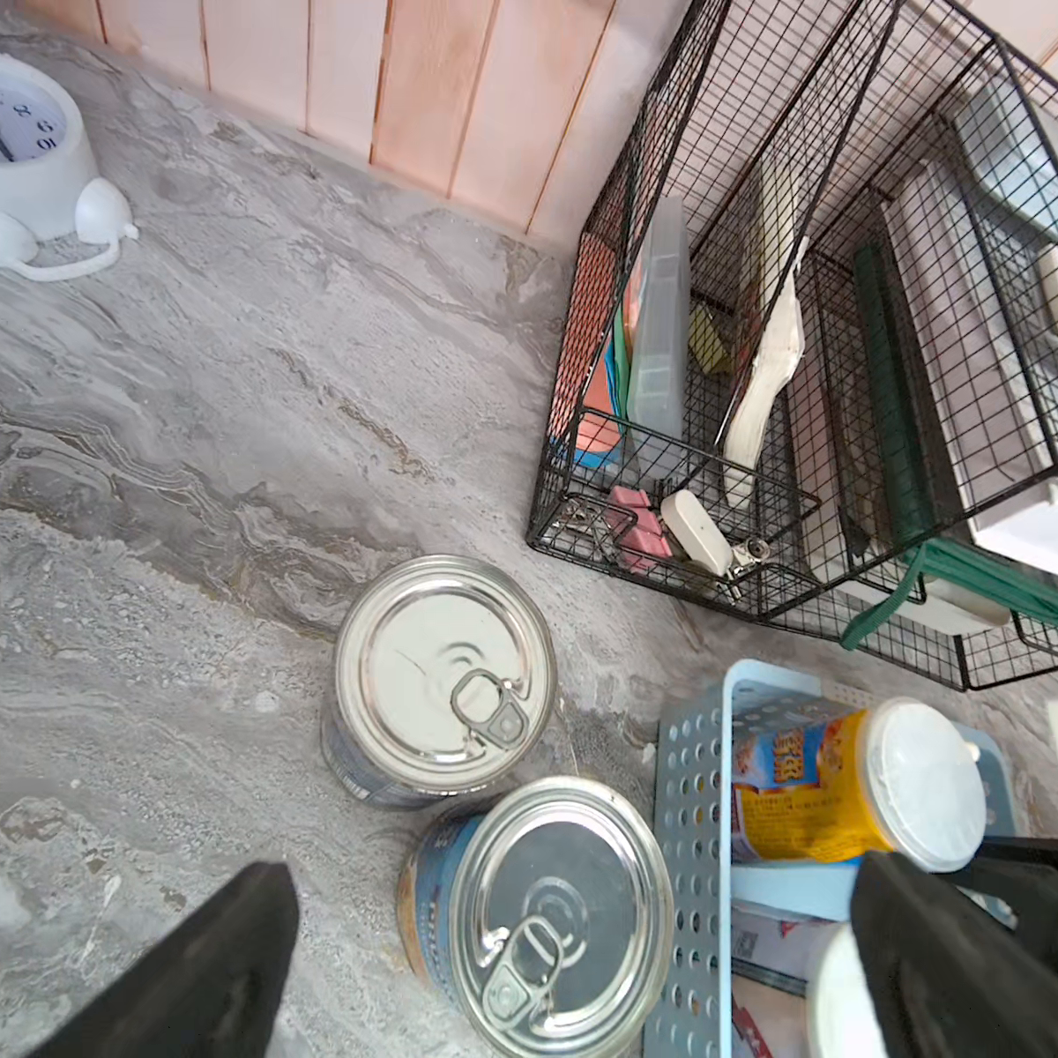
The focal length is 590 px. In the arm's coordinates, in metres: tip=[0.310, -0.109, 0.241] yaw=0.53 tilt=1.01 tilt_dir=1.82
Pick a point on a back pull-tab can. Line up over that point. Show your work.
Back pull-tab can: at (444, 679)
Going straight down, the gripper lands at: (382, 874)
Offset right in the picture ≈ 0.001 m
Offset up in the picture ≈ 0.061 m
Picture right, in the arm's axes = (cos(yaw), sin(yaw)) = (cos(0.53), sin(0.53)) = (0.863, 0.506)
Picture up, in the arm's axes = (-sin(yaw), cos(yaw)) = (-0.506, 0.863)
Move = offset right × picture right + offset up × picture up = 0.001 × (0.863, 0.506) + 0.061 × (-0.506, 0.863) = (-0.030, 0.053) m
Goal = tip + move = (0.310, -0.109) + (-0.030, 0.053) = (0.280, -0.056) m
Distance to move = √((-0.030)² + 0.053²) = 0.061 m
Already lined up (within 0.02 m)? 0.061 ≥ 0.02, so no
